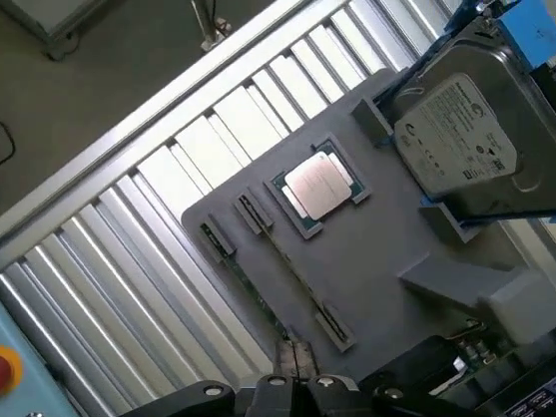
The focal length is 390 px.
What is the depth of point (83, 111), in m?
1.164
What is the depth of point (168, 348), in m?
0.329
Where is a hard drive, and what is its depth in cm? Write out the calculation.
Position in the image: (482, 142)
Edge pixels: (429, 62), (531, 213)
Apparent size = √((531 - 429)² + (213 - 62)²) = 182 px
Physical size ≈ 9.9 cm
Distance from the camera = focal length × physical size / apparent size = 390 × 9.9 / 182 = 21.2 cm
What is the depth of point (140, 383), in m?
0.331
